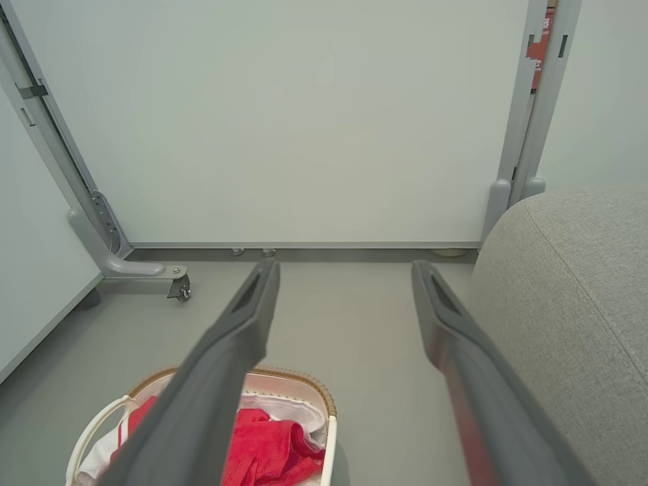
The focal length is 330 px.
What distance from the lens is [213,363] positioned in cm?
7.2

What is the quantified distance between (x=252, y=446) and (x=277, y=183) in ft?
1.843

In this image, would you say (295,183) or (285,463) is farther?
(295,183)

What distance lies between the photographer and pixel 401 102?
0.663 meters

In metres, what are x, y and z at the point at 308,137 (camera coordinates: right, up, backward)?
(-0.032, 0.227, -0.731)

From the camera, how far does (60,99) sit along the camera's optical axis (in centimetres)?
77.9

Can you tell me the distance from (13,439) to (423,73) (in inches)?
40.57

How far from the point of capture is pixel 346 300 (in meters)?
0.799

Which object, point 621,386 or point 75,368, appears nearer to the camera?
point 621,386

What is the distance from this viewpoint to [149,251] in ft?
3.455

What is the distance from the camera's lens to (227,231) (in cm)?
90.9

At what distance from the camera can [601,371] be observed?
0.239 m

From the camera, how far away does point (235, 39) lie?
651mm

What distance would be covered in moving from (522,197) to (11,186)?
104.8 centimetres

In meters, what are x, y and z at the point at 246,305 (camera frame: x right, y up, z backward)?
(-0.021, -0.017, -0.089)

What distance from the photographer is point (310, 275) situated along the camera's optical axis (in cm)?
90.4

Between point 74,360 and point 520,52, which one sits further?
point 74,360

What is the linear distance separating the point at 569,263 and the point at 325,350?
0.481m

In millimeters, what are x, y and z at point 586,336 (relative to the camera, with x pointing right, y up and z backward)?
(222, -78, -264)

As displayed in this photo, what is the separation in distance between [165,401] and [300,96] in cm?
70.5

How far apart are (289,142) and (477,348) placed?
2.375 ft

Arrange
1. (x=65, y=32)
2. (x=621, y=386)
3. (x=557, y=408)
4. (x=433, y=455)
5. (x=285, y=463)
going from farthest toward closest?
(x=65, y=32), (x=433, y=455), (x=285, y=463), (x=557, y=408), (x=621, y=386)

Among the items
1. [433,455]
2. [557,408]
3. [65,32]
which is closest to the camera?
[557,408]
